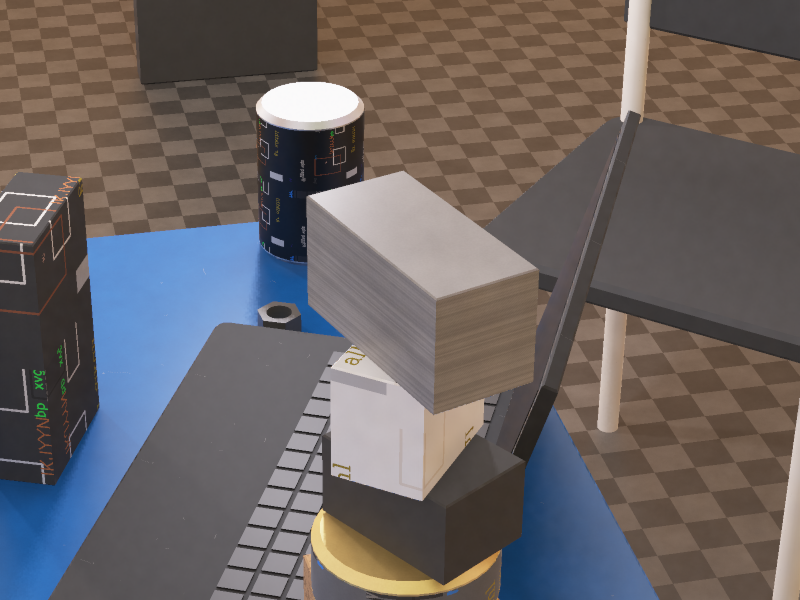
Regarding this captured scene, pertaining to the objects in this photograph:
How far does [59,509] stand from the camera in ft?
3.657

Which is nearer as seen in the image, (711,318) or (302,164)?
(302,164)

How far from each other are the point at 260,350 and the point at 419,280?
0.498 metres

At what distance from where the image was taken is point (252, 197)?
3255 mm

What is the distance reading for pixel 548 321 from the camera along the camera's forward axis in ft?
3.537

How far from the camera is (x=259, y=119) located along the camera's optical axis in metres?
1.327

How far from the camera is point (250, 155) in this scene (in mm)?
3392

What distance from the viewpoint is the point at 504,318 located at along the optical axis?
768 mm

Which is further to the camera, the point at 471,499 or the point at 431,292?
the point at 471,499

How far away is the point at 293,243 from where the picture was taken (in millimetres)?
1352

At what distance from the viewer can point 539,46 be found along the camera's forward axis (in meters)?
3.826

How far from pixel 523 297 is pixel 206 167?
261.8 cm

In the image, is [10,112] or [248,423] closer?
[248,423]

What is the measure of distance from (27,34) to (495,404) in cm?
283.1

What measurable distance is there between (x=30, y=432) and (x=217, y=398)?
0.127 m

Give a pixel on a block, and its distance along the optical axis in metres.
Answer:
[422, 290], 0.752 metres

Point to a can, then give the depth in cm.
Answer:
(303, 158), 131.8 cm

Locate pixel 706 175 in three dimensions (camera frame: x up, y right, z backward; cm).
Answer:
(14.7, 36.1, -231.2)

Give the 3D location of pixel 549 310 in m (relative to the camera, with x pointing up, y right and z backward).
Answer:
(-0.006, 0.086, -1.126)
